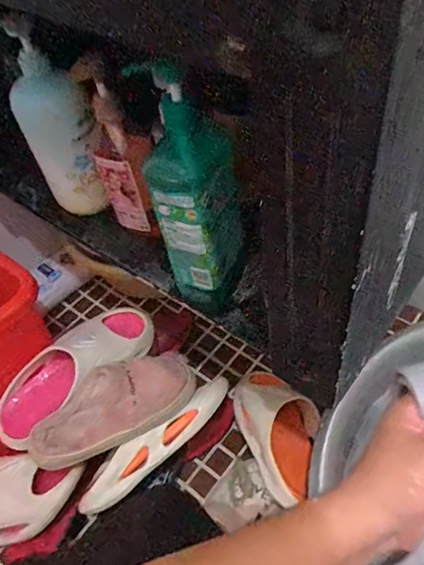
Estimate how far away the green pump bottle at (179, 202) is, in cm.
48.7
